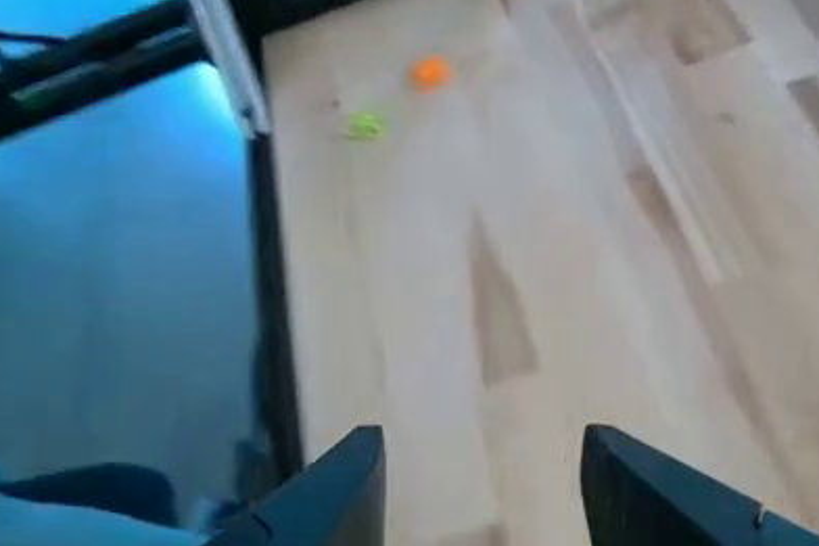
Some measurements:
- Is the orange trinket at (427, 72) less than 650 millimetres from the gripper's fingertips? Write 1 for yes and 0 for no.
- 1
